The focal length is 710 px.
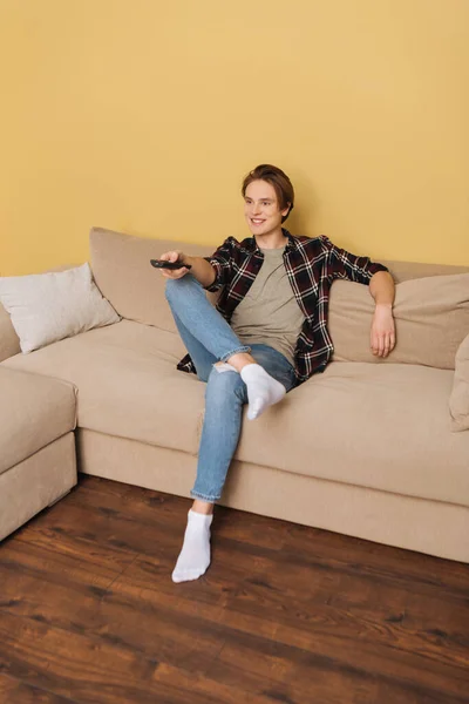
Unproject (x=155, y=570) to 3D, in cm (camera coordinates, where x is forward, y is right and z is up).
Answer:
(203, -23, -63)

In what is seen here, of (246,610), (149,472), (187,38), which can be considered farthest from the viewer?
(187,38)

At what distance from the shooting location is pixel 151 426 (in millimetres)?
2258

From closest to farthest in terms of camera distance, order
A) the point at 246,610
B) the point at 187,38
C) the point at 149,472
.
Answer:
the point at 246,610 < the point at 149,472 < the point at 187,38

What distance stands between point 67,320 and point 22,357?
0.25m

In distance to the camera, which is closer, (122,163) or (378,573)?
(378,573)

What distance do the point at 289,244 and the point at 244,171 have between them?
532mm

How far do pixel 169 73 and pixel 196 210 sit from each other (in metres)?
0.58

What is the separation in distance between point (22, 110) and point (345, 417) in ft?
7.41

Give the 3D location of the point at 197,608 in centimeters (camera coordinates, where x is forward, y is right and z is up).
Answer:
(188, -10, -68)

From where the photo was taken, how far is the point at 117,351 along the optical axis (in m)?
2.60

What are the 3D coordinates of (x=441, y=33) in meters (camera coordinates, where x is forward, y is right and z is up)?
(2.50, 0.73, 1.13)

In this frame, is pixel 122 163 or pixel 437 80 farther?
pixel 122 163

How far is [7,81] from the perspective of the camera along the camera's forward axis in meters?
3.31

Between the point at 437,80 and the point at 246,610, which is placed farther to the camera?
the point at 437,80

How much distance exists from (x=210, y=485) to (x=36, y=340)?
99cm

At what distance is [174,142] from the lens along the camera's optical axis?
9.98 feet

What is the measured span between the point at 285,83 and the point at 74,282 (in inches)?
45.6

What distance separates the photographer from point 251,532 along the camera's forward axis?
222 centimetres

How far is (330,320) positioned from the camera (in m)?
2.53

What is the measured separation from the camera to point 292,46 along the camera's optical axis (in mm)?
2711

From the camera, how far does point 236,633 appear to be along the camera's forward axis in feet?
5.88

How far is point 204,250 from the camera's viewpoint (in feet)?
9.40
